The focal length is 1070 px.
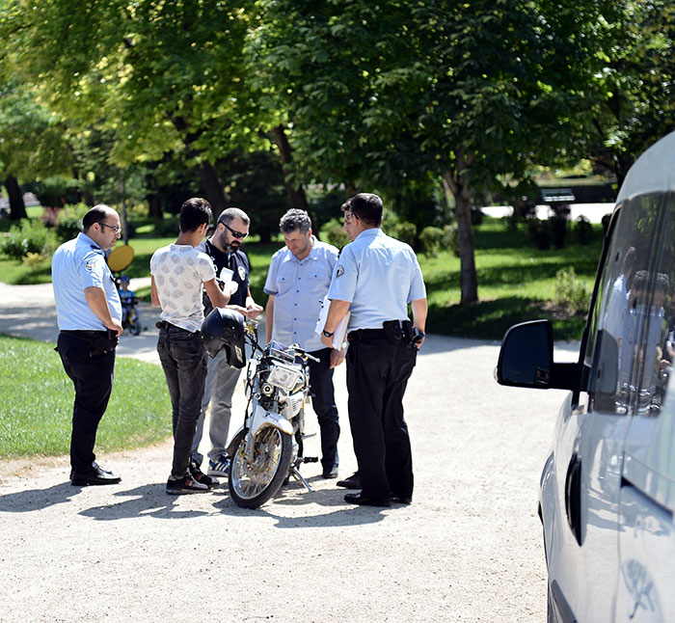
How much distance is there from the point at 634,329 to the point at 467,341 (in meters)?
14.4

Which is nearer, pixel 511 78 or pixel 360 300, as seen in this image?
pixel 360 300

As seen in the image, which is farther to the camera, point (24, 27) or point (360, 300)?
point (24, 27)

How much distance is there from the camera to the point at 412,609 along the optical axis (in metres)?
4.76

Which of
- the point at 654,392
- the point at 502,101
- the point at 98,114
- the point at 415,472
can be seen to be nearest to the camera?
the point at 654,392

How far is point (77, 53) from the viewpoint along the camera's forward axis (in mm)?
20781

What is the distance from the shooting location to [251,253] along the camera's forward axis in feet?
123

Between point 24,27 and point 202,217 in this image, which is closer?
point 202,217

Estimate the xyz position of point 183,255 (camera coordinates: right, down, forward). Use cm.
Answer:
(-103, -38, 710)

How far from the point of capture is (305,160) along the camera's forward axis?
60.5 ft

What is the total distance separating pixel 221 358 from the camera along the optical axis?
800 cm

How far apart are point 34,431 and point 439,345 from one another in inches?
333

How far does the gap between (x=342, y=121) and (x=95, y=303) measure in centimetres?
1144

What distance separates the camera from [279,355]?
7.15 metres

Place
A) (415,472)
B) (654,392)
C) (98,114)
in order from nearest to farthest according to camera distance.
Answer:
(654,392) → (415,472) → (98,114)

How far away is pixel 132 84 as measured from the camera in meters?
21.2

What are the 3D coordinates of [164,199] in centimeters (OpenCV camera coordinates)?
(-809, -525, 4981)

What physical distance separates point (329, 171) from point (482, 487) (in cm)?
1186

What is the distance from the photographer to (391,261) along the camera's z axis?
6.85 metres

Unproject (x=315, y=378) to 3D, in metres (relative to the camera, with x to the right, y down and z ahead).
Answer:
(-0.16, 0.51, 8.05)

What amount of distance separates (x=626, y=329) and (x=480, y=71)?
51.1ft

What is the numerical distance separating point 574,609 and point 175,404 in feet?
16.3

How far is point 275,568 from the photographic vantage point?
537cm
